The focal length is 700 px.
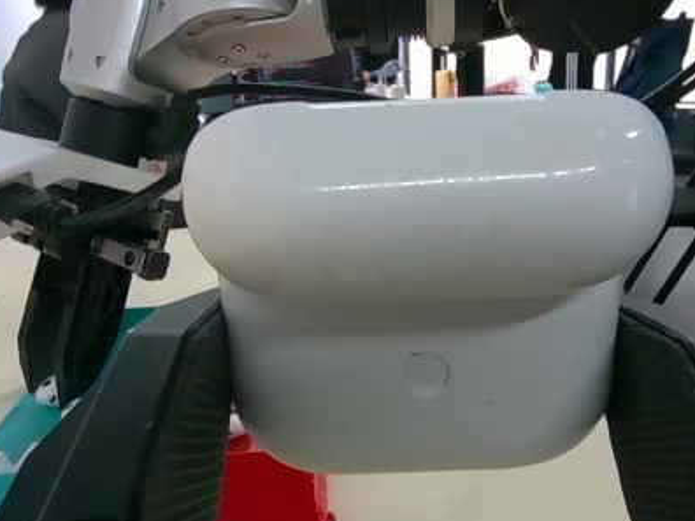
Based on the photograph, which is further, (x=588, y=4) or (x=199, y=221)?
(x=588, y=4)

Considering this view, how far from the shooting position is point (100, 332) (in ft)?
1.112

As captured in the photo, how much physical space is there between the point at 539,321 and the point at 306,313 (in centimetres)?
2.7

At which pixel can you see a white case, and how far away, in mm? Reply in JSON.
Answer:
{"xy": [422, 285], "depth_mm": 75}

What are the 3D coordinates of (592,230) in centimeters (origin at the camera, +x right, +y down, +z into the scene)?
(2.5, -0.3, 7.1)

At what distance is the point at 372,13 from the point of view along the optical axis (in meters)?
0.283

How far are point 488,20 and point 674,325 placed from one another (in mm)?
235

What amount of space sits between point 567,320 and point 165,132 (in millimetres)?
267

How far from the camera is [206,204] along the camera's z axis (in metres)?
0.077

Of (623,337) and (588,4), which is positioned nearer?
(623,337)

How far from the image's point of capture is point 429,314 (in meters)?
0.080

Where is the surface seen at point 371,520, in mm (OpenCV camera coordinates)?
(9, 104, 275)

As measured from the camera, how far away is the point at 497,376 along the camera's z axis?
0.083 metres

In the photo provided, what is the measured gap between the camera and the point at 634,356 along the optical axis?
0.084 metres

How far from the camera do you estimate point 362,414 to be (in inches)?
3.41

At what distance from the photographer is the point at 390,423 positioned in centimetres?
8.7

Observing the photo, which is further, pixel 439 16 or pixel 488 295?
pixel 439 16

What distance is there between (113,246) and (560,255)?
0.252m
